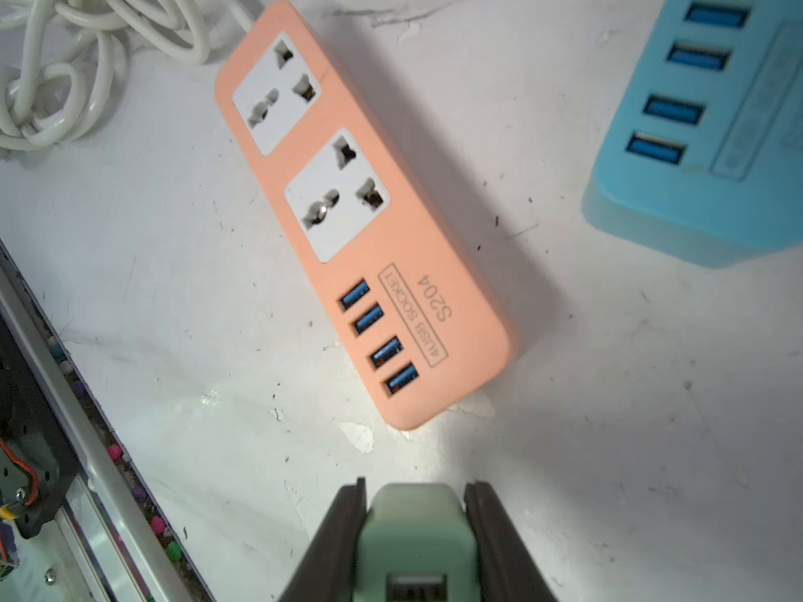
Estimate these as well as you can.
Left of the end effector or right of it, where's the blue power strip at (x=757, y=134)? Right.
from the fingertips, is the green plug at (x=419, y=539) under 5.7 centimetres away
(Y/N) Y.
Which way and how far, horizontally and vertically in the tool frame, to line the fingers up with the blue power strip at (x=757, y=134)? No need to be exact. 0.08 metres right, then 0.08 metres up.
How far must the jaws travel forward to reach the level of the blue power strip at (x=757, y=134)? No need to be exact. About 0.03 metres.
